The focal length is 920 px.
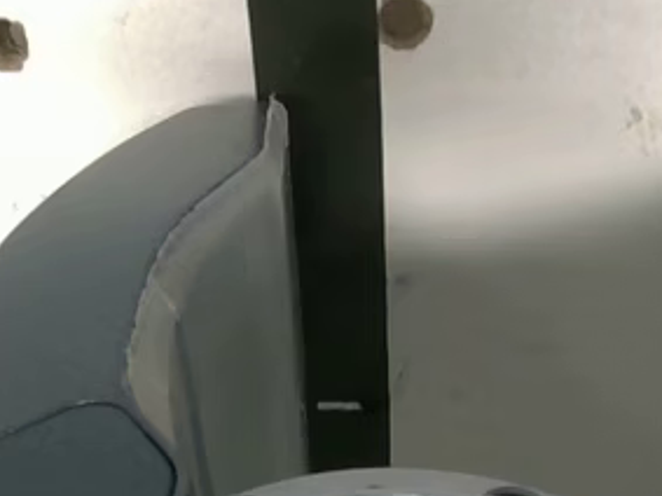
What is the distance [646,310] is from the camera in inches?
6.37

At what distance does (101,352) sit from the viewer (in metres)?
0.08

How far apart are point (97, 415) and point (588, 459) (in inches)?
4.91

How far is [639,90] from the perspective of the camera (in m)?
0.14

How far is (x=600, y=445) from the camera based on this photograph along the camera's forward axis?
175 millimetres

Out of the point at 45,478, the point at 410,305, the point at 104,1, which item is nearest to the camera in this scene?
the point at 45,478

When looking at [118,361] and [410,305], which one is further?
[410,305]

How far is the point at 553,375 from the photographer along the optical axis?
6.61 inches

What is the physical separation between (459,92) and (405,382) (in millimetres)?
55

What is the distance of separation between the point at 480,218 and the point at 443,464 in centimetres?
5.1

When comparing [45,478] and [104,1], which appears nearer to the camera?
[45,478]

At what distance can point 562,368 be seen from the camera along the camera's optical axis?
16.7 centimetres

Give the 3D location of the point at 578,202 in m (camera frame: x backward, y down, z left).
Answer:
(-0.153, -0.008, -0.041)

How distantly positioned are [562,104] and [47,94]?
83 millimetres

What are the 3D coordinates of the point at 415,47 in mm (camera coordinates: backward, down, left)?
(-142, -31, -13)

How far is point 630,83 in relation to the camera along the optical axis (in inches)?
5.67

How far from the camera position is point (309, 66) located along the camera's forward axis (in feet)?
0.47

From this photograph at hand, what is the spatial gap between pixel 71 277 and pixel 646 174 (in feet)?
0.33

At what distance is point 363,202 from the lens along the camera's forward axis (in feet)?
0.50

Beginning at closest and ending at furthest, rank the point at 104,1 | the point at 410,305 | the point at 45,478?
the point at 45,478 → the point at 104,1 → the point at 410,305

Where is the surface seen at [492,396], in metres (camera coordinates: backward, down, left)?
(-0.170, 0.027, -0.029)

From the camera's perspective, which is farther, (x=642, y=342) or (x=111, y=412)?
(x=642, y=342)
